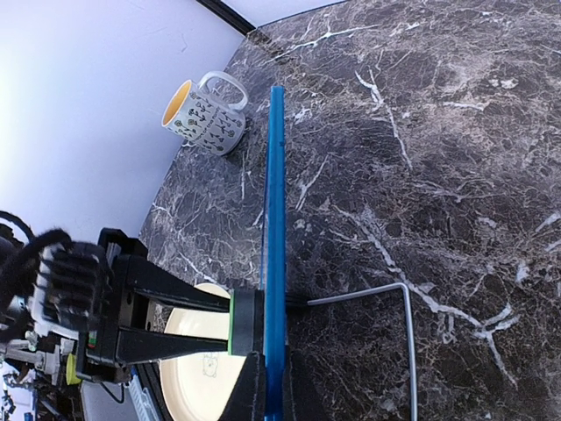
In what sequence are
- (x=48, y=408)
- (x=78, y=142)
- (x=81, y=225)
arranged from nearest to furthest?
1. (x=78, y=142)
2. (x=81, y=225)
3. (x=48, y=408)

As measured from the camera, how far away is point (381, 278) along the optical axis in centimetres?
23.3

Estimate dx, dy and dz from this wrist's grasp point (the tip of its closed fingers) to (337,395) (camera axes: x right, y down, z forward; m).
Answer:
(0.055, 0.103, 0.123)

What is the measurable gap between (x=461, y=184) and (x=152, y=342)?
250 millimetres

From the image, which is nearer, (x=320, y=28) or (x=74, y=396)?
(x=320, y=28)

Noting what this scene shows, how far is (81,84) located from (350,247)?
2.243ft

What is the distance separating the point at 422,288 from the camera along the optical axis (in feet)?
0.669

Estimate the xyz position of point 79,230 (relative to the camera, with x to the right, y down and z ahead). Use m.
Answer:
(-0.491, 0.048, 0.653)

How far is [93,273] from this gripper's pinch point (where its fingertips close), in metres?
0.075

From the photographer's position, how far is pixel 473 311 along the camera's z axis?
0.555 feet

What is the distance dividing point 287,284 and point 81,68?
2.181 feet

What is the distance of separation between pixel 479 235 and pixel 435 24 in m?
0.255

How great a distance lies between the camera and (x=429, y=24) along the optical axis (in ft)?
0.904

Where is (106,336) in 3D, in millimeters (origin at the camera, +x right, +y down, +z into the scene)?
(-101, 76, 153)

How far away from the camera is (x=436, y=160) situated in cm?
23.0

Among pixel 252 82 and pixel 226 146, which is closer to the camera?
pixel 226 146

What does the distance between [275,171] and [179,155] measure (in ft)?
2.083

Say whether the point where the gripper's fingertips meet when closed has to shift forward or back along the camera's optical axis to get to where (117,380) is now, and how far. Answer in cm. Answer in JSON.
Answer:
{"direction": "forward", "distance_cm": 6.7}

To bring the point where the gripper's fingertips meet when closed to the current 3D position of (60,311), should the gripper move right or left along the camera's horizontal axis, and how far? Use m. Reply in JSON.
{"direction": "left", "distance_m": 0.081}

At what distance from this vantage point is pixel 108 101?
61.2 cm

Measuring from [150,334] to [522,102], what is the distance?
33.0 centimetres

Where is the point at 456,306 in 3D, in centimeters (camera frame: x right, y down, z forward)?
(13.1, 6.8, 18.0)

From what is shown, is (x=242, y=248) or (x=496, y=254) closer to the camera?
(x=496, y=254)

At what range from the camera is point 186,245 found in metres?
0.498

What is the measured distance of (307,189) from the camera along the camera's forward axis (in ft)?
1.095

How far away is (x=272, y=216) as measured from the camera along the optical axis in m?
0.102

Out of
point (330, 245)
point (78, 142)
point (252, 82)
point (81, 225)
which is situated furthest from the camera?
point (81, 225)
